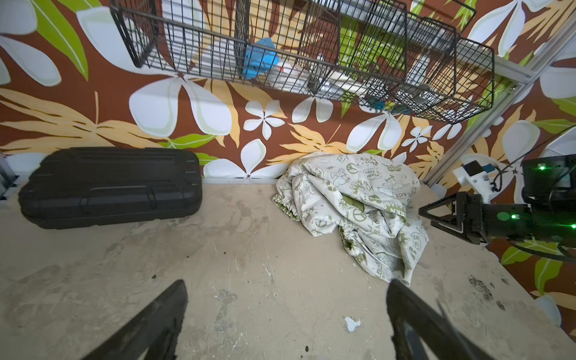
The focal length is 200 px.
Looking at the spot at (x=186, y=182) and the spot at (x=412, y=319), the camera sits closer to the spot at (x=412, y=319).
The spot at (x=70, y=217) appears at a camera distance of 31.6 cm.
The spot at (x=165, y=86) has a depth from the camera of 36.7 cm.
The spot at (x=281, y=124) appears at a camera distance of 48.4 cm.
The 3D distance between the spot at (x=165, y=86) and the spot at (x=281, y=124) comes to 24.3 cm.
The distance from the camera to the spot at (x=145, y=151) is 41.2 cm.
